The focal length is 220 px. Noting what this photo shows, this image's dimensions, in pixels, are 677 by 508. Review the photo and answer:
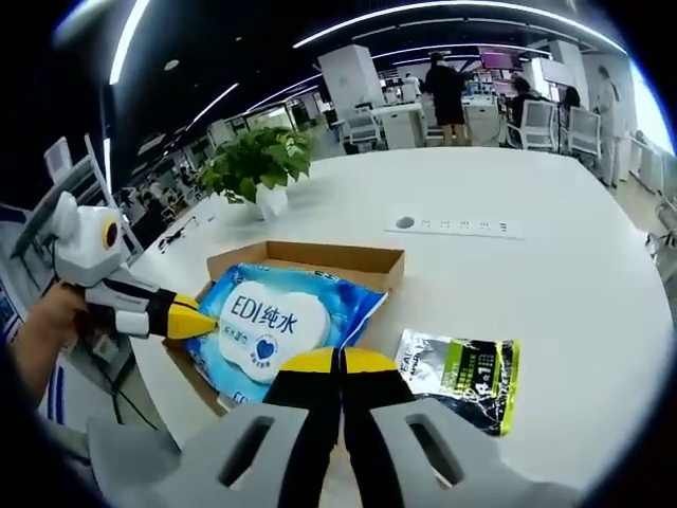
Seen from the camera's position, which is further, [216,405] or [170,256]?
[170,256]

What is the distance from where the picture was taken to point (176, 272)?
65.8 centimetres

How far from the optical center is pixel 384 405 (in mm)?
61

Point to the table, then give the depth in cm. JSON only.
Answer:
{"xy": [529, 275], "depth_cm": 25.4}

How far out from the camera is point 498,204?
406 millimetres

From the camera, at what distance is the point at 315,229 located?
559mm

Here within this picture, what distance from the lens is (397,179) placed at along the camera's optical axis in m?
0.656

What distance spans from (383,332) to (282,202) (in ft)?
1.891

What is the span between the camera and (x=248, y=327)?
0.152 meters

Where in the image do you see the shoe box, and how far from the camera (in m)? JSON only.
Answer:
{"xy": [317, 257], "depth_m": 0.406}

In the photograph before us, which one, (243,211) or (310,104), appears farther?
(310,104)

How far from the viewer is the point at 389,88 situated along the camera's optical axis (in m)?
4.343

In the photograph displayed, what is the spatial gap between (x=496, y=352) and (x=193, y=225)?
132.0cm

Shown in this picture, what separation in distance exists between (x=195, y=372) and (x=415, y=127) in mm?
3218

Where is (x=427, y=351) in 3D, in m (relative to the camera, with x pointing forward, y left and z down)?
(0.237, -0.109, 0.125)

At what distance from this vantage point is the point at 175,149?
15.064 feet

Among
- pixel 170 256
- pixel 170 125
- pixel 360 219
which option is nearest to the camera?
pixel 360 219

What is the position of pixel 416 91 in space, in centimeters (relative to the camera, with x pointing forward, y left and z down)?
(411.2, -184.5, -379.6)

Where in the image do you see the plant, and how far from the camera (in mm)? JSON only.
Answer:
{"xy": [254, 164], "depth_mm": 565}

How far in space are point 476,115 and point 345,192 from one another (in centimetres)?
251.0
